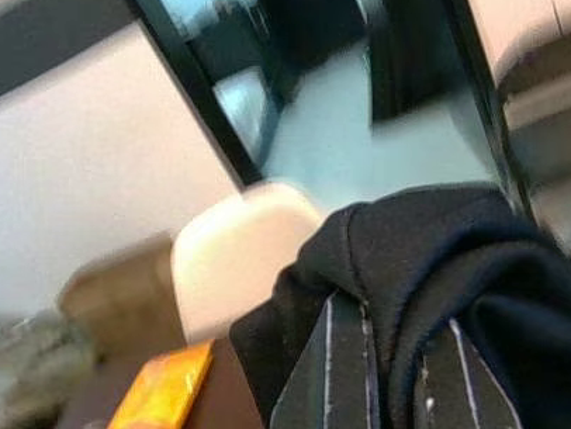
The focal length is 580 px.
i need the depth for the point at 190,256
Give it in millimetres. 951 millimetres
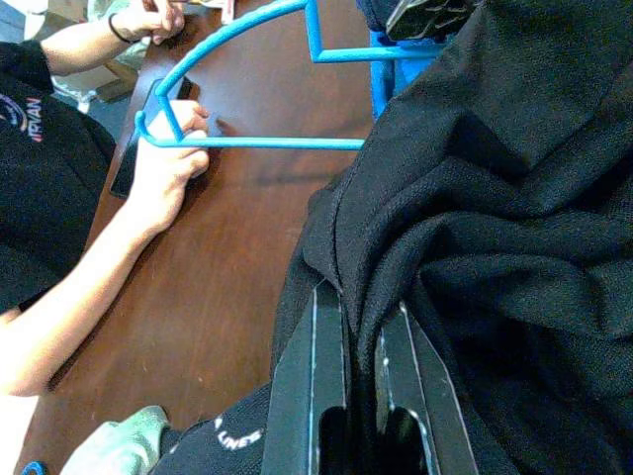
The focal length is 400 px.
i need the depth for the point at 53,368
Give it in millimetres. 443 millimetres
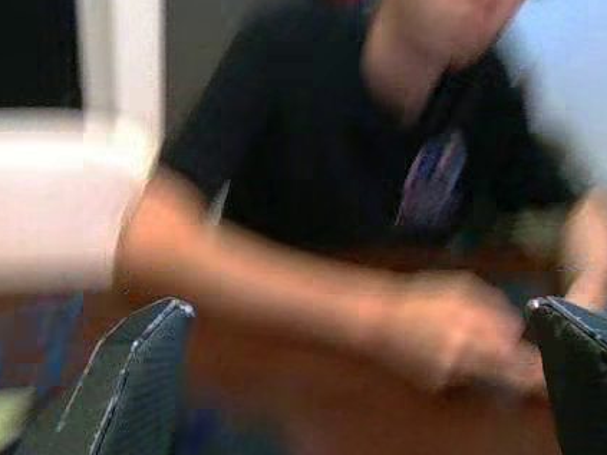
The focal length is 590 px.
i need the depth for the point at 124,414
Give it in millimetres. 79 millimetres
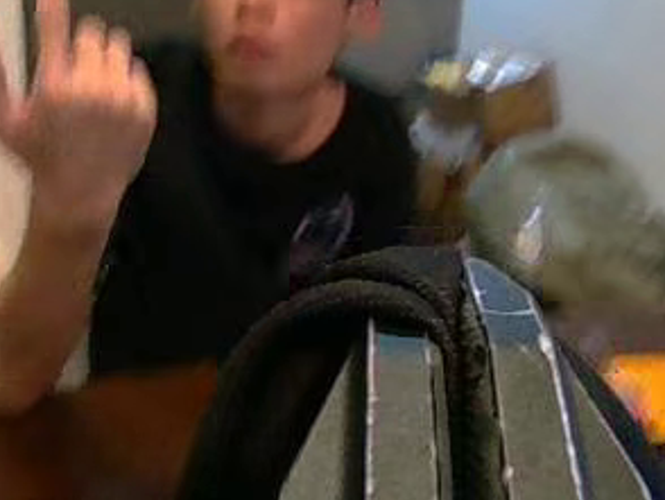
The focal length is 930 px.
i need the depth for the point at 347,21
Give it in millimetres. 829 millimetres
